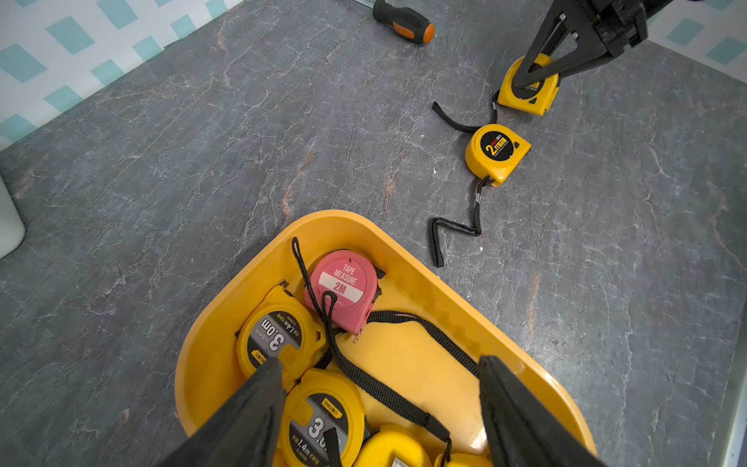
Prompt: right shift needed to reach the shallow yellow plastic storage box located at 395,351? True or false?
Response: True

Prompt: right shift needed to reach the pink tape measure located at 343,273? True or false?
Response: False

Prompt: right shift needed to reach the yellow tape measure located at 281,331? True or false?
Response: False

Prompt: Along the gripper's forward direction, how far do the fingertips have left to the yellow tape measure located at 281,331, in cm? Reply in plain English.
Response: The approach depth from the fingertips to the yellow tape measure located at 281,331 is about 8.0cm.

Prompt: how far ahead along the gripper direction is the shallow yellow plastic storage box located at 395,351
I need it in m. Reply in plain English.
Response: The forward distance from the fingertips along the gripper's axis to the shallow yellow plastic storage box located at 395,351 is 0.089m.

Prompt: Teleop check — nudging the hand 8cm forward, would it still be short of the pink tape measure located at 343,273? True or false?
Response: True

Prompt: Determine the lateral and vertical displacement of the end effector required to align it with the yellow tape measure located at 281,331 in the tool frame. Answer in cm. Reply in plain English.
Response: To center the yellow tape measure located at 281,331 on the tool axis, the gripper moves 7.2cm to the left and 6.7cm down.

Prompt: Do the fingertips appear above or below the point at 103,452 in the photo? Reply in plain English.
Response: The fingertips appear above the point at 103,452 in the photo.

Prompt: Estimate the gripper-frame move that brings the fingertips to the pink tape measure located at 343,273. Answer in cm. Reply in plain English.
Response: The fingertips will meet the pink tape measure located at 343,273 after a gripper-frame move of 2.9cm to the left, 4.6cm down and 12.0cm forward.

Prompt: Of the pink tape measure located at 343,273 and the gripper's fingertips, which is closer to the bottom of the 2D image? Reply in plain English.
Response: The gripper's fingertips are closer to the bottom edge than the pink tape measure located at 343,273.

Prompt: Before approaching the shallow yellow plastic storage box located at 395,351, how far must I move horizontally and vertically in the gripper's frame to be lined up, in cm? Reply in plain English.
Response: To center the shallow yellow plastic storage box located at 395,351 on the tool axis, the gripper moves 1.5cm to the right and 9.9cm down.

